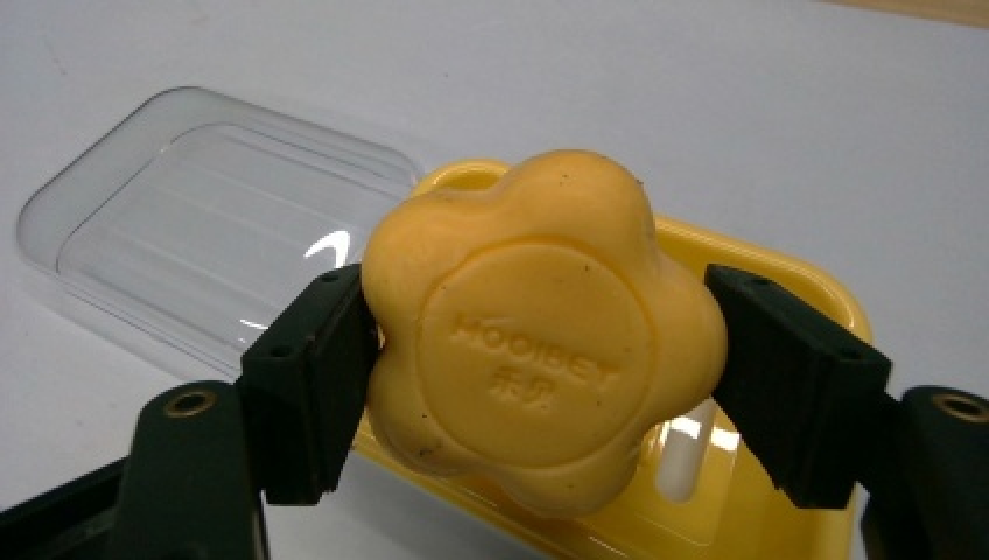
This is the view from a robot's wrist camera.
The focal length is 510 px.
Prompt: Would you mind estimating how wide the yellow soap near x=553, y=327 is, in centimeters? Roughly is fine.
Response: 5

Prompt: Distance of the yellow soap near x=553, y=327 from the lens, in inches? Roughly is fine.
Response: 3

